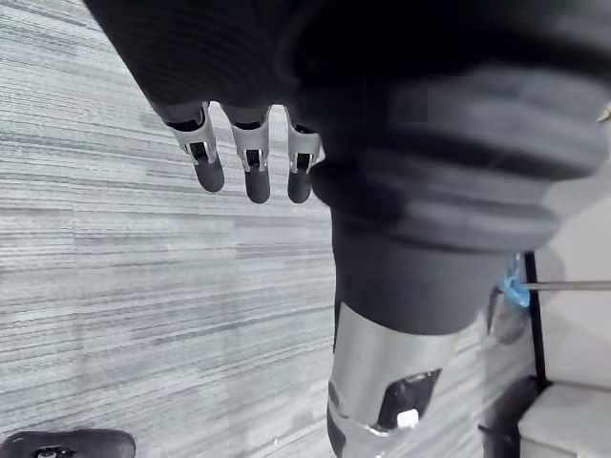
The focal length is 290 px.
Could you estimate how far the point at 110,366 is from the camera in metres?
0.464

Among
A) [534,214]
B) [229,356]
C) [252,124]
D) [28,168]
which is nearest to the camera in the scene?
[534,214]

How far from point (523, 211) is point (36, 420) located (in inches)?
24.59

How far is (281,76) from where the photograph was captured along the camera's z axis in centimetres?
6.8

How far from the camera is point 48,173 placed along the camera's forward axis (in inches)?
16.98

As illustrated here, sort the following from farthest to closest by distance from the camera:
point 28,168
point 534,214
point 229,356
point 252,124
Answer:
point 229,356, point 28,168, point 252,124, point 534,214

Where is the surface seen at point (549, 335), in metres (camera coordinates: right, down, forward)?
(1.364, 0.561, 1.648)

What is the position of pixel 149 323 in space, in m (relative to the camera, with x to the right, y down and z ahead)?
(-0.284, 0.149, 0.499)

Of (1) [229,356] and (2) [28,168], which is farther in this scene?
(1) [229,356]

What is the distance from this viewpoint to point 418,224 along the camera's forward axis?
0.062 m

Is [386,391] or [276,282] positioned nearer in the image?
[386,391]

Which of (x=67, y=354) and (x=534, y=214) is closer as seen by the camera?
(x=534, y=214)

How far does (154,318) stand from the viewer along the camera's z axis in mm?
503

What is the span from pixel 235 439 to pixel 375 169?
0.683m

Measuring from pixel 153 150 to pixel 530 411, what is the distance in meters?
1.580

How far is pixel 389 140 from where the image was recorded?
0.058 meters

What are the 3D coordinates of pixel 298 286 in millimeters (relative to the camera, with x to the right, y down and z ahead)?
(-35, 114, 674)

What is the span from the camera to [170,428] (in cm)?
50.8

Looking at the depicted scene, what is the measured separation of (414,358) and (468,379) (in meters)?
1.303

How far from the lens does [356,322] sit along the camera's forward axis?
78 mm

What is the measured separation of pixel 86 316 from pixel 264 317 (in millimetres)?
309

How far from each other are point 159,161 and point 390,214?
555 millimetres

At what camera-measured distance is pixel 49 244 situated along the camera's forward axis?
429mm
